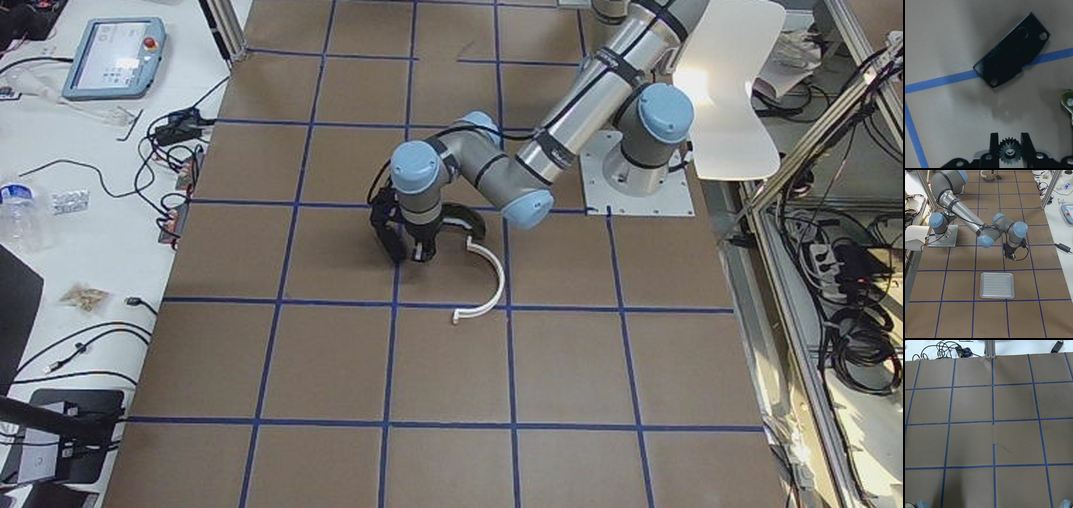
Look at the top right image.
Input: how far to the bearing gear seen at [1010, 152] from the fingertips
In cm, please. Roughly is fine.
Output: 1 centimetre
